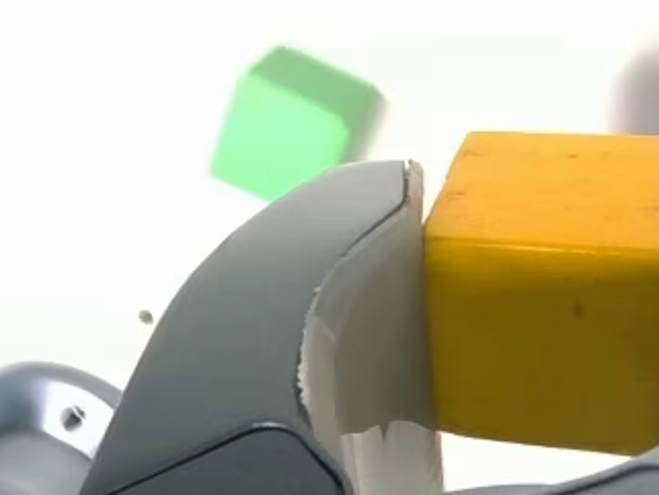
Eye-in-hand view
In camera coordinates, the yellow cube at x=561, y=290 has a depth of 101 mm.
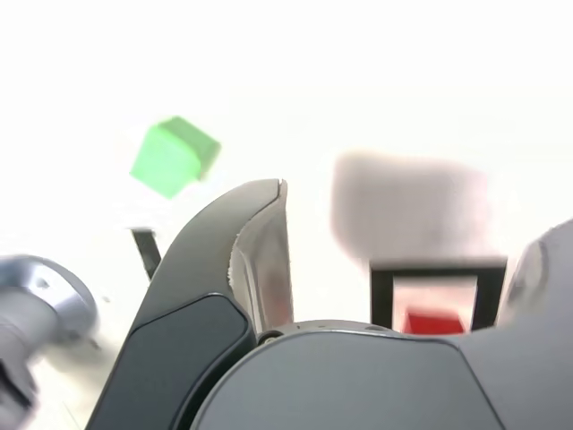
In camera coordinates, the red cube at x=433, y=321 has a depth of 285 mm.
